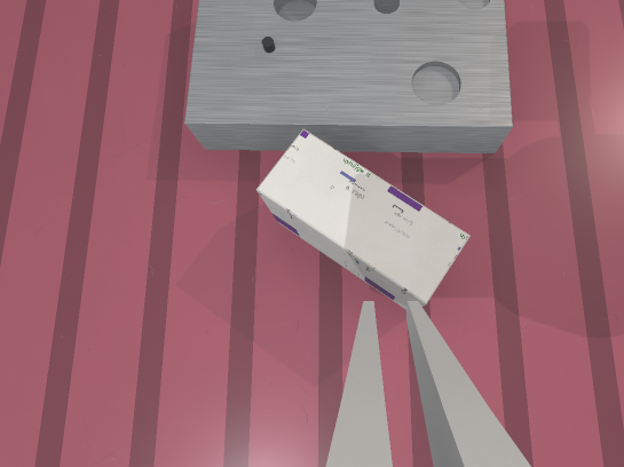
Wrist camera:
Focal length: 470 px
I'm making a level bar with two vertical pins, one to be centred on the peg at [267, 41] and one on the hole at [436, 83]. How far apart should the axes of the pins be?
roughly 4.1 inches
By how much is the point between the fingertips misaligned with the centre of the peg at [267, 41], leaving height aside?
roughly 7.1 inches
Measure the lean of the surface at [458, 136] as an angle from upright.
roughly 0 deg
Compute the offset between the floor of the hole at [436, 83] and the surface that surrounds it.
roughly 0.2 inches
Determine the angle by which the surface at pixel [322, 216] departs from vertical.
roughly 90 deg
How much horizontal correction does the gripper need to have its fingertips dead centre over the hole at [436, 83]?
roughly 5.8 inches
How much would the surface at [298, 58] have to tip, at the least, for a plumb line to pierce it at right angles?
roughly 0 deg
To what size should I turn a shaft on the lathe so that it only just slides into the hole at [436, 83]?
roughly 1.2 inches
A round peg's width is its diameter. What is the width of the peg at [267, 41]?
roughly 0.3 inches
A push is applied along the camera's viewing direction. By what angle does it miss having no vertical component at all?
roughly 75 deg
